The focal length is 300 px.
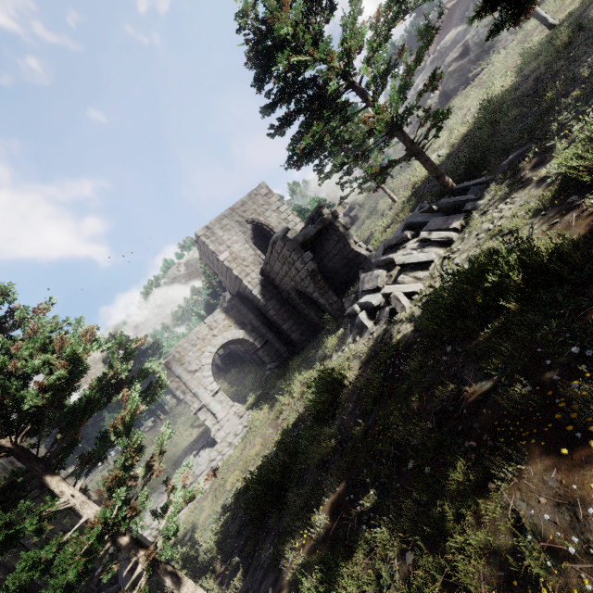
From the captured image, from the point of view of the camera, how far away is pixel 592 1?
14.4 metres

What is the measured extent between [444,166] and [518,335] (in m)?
15.0

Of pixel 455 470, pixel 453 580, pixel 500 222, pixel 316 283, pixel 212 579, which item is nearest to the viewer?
pixel 453 580

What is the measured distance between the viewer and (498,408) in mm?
3500

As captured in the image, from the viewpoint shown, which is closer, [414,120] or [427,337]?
[427,337]

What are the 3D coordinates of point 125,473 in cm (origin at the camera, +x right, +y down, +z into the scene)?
(-332, 345, 576)

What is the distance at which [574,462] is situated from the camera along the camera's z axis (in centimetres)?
248

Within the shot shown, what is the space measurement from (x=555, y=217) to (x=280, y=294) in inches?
571

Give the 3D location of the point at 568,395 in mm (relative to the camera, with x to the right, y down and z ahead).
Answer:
(2626, 953, 2863)

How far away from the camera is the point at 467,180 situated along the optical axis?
10.5m

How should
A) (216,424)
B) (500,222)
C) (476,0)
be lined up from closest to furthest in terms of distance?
(500,222) < (216,424) < (476,0)

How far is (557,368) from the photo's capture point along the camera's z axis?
10.4 feet

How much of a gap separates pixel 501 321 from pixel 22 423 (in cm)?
890

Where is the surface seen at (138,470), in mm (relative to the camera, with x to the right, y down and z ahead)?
(-4065, 4470, 7629)

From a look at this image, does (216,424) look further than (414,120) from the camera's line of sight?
No

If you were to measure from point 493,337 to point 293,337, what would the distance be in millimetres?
14803

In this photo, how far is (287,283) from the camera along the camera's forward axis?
643 inches

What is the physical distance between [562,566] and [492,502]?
2.40ft

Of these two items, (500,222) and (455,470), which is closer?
(455,470)

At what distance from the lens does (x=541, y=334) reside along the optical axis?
3.63m

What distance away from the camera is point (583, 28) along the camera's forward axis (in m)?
12.6

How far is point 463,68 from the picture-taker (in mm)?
31453

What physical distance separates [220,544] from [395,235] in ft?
38.6
